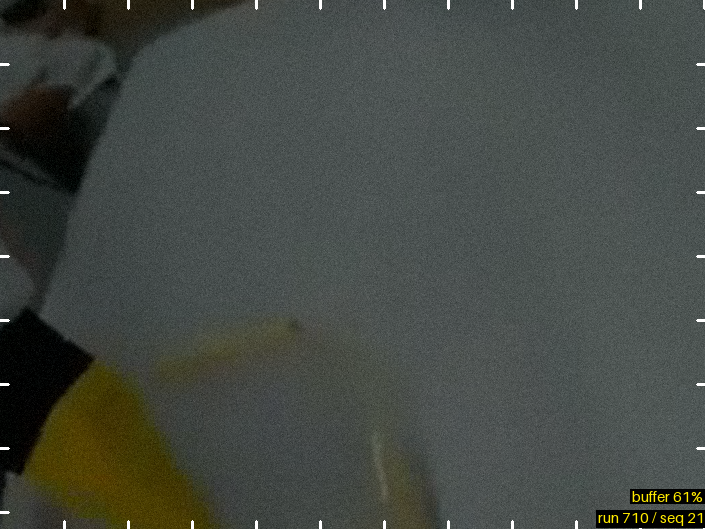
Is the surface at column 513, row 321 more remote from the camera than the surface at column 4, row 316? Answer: Yes
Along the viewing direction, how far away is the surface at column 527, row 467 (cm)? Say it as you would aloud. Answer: Twenty-one centimetres
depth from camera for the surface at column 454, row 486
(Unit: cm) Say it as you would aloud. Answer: Twenty-one centimetres
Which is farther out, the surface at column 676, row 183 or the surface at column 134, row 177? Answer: The surface at column 134, row 177
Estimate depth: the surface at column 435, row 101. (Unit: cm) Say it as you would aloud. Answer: Thirty-seven centimetres
